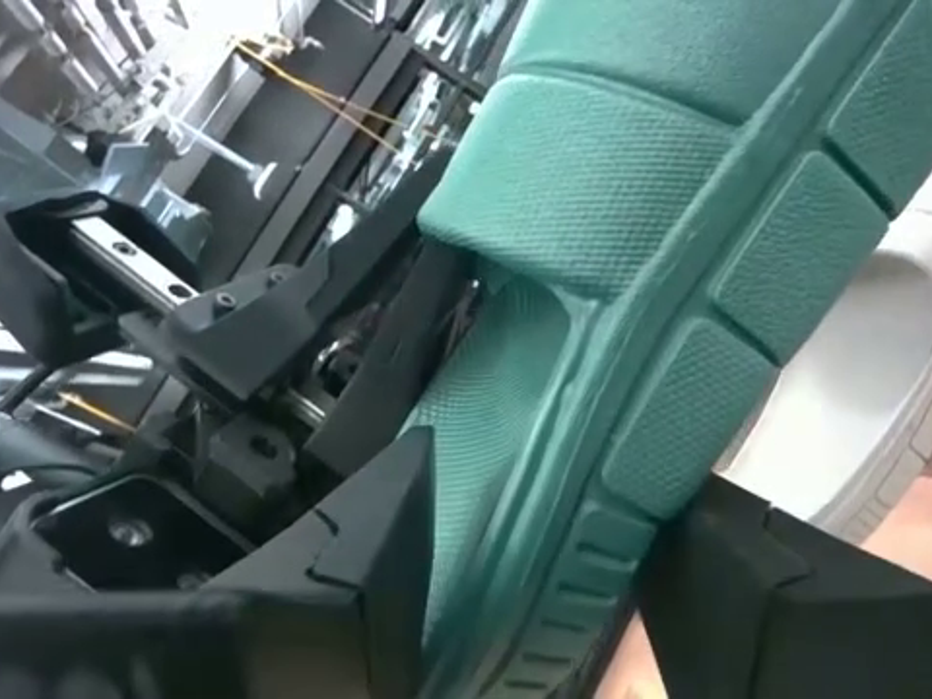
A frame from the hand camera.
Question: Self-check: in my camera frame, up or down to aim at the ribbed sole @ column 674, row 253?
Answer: Up.

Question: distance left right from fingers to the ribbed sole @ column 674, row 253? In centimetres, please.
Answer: Right 1.5cm.

